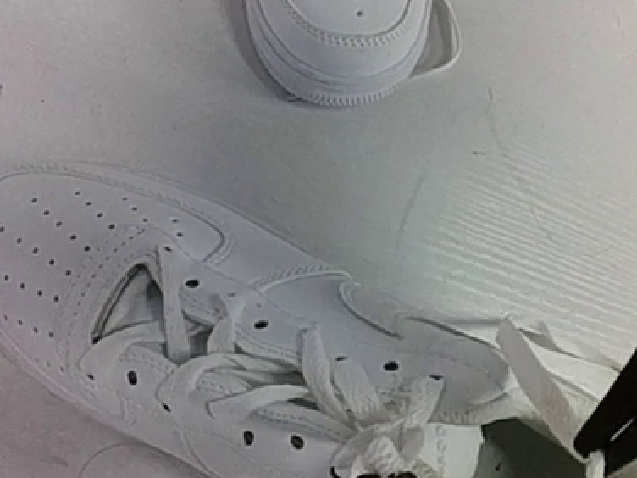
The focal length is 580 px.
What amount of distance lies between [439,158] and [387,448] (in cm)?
17.3

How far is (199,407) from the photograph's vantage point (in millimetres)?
152

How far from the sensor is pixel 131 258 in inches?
6.74

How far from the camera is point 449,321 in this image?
256mm

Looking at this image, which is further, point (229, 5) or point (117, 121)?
point (229, 5)

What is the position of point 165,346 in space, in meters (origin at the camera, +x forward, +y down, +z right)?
(0.159, 0.031, -0.044)

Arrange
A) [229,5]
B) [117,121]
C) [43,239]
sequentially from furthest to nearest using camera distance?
1. [229,5]
2. [117,121]
3. [43,239]

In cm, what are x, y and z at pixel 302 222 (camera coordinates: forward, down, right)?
(25.5, -0.7, -0.7)

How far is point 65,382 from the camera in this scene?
0.173 metres

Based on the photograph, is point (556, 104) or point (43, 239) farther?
point (556, 104)

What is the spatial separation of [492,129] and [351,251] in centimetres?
10.0

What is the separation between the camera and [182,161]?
0.252 metres

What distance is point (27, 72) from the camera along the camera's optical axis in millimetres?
249

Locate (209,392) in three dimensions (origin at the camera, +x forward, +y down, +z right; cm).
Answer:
(15.0, 4.1, -3.0)

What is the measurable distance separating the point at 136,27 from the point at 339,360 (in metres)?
0.199

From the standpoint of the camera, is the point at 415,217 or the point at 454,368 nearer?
the point at 454,368

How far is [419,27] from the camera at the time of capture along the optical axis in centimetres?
24.8

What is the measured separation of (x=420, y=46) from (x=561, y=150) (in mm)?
96

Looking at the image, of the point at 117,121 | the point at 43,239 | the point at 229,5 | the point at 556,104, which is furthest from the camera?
the point at 556,104

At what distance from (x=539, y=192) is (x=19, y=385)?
263 millimetres

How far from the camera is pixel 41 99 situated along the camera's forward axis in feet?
0.811

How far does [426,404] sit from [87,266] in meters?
0.109

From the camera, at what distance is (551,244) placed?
274mm
